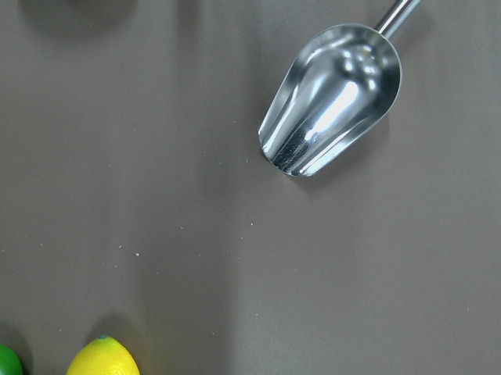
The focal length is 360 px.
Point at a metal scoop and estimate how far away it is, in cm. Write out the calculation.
Location: (333, 98)
Endpoints: (307, 43), (381, 117)
Apparent size = sqrt((381 - 307)**2 + (117 - 43)**2) = 105 px
Actual size ~ 9.5 cm
Distance = focal length * actual size / apparent size = 360 * 9.5 / 105 = 32.6 cm
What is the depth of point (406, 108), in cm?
35.9
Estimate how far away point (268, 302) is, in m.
0.350
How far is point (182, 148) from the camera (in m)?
0.370
